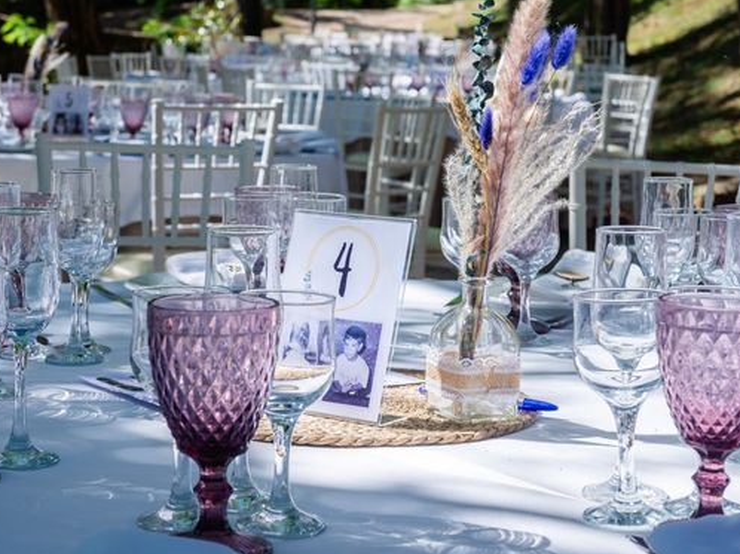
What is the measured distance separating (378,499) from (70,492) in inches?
11.4

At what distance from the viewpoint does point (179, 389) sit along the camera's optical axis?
1211 mm

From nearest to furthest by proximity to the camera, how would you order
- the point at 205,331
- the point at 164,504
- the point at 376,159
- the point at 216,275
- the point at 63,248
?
the point at 205,331
the point at 164,504
the point at 216,275
the point at 63,248
the point at 376,159

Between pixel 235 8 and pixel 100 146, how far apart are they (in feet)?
49.3

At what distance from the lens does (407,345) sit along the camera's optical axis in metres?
2.17

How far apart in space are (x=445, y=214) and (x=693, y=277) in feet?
1.13

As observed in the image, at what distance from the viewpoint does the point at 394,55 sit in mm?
11490

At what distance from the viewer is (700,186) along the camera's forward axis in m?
11.1

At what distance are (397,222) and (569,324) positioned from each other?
0.74 meters

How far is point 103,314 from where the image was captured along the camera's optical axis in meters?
2.34

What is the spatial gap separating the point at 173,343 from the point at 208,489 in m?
0.13

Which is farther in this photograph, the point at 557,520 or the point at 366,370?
the point at 366,370

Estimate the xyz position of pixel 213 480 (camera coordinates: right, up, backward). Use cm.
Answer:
(-12, -16, -124)

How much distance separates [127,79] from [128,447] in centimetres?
742

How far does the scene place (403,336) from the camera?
2229mm

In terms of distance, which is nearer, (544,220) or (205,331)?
(205,331)

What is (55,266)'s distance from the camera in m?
1.65

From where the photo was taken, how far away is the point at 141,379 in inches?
54.6

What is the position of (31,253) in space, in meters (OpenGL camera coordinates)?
(-0.36, 0.03, -1.65)

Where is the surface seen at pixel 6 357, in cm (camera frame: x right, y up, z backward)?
(-49, -11, -209)

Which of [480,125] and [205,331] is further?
[480,125]

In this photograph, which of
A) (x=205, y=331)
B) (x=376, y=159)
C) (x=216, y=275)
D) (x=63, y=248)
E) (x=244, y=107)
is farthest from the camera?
(x=376, y=159)

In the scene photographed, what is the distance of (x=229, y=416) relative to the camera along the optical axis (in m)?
1.21
